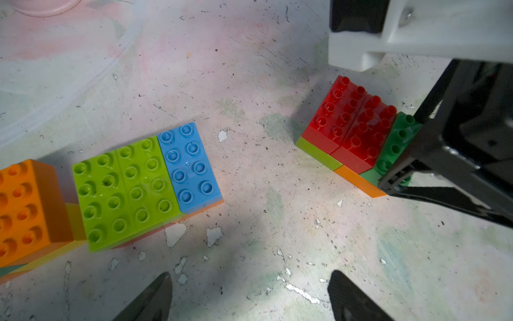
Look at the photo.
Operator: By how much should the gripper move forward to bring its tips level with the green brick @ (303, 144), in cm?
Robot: About 11.0 centimeters, forward only.
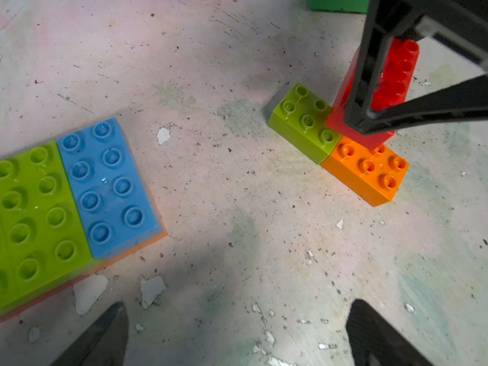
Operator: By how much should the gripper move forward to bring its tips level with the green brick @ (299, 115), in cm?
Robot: About 10.9 centimeters, forward only.
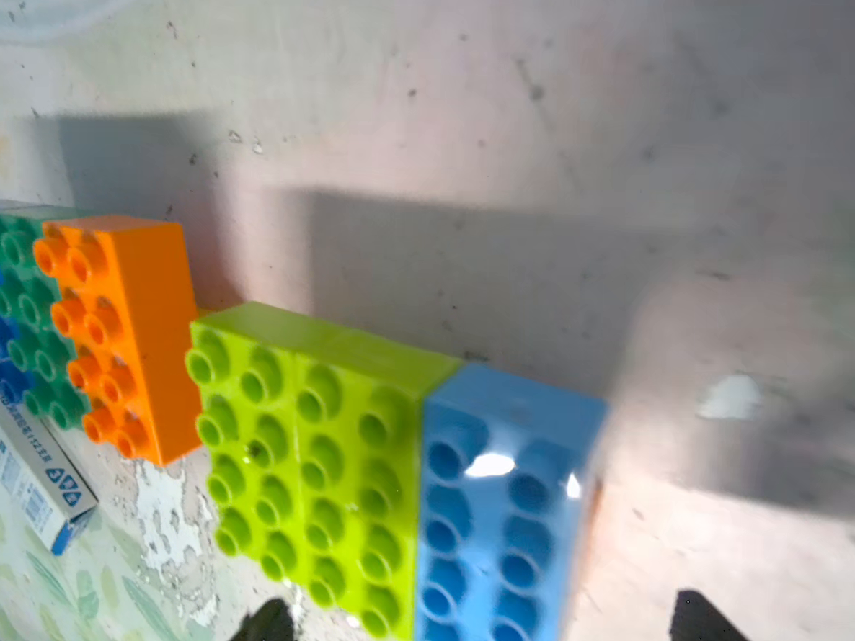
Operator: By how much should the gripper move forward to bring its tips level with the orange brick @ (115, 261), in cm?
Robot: About 5.2 centimeters, forward only.
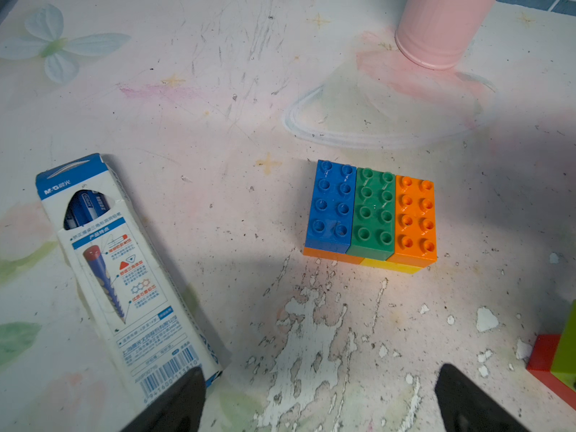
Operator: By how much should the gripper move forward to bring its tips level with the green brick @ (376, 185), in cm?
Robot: About 12.4 centimeters, forward only.
